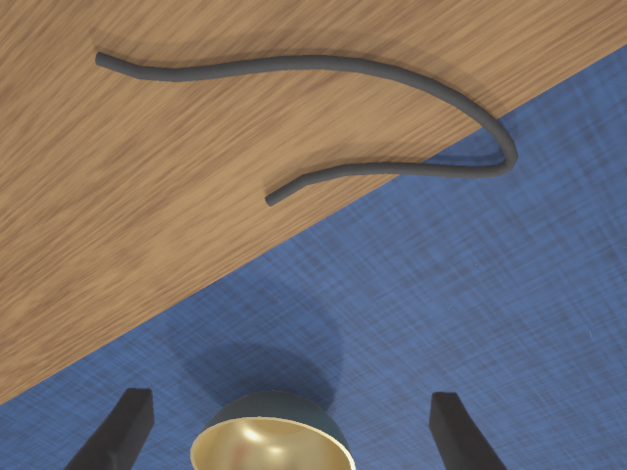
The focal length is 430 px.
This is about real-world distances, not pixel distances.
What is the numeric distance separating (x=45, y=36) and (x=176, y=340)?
0.726 ft

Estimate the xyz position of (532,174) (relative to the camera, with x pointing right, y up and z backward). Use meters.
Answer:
(0.124, 0.034, -0.243)

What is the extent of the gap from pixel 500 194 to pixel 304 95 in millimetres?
127

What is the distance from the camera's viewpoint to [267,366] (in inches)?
13.70

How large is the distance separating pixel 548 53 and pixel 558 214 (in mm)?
96

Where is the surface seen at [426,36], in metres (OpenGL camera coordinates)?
(0.054, 0.095, -0.207)

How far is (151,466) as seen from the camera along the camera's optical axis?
1.462 ft

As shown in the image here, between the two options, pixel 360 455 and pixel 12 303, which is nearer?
pixel 12 303

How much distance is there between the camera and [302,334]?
0.325 meters

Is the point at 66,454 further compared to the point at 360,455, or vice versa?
the point at 66,454

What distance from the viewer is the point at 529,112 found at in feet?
0.737

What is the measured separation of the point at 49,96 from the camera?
23.6 centimetres

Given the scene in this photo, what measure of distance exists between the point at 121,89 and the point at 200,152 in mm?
51

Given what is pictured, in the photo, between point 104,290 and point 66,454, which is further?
point 66,454

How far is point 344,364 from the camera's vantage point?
0.340 meters

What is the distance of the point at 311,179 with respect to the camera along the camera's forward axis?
245 millimetres

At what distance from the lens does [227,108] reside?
0.763 ft

